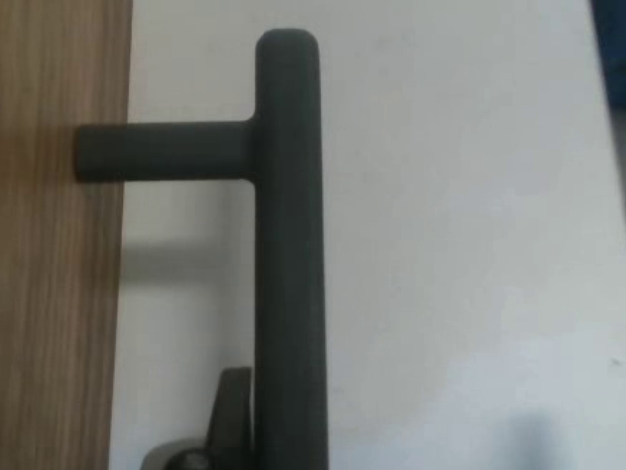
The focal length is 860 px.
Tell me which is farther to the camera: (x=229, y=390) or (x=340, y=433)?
(x=340, y=433)

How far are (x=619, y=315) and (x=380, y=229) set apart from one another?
2.82 inches

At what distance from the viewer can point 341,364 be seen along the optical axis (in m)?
0.248

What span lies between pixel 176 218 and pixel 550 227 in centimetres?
11.2

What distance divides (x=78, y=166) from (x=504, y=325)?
0.429ft

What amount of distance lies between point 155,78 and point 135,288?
70 millimetres

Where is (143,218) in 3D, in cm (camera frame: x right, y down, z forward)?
(-5.2, -0.5, 26.3)

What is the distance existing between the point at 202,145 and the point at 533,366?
0.121 m

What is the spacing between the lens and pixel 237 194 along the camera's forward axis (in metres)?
0.266

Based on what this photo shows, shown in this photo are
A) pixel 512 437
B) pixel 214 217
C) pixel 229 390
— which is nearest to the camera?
pixel 229 390

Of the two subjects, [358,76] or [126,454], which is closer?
[126,454]

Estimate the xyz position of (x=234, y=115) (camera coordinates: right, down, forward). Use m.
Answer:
(-0.025, -0.038, 0.274)

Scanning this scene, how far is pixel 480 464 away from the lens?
0.237 meters

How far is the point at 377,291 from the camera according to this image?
0.254m

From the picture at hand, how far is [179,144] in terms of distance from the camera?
18.0cm

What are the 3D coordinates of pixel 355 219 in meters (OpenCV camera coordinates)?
(0.013, -0.005, 0.262)

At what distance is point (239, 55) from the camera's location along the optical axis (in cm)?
28.1

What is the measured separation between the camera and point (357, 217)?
26.2cm

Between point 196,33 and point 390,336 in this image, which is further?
point 196,33

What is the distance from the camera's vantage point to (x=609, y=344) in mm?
247

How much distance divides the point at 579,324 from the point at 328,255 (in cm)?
7.4

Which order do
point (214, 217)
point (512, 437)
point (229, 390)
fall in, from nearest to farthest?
point (229, 390)
point (512, 437)
point (214, 217)

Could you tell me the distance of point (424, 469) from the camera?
0.778ft
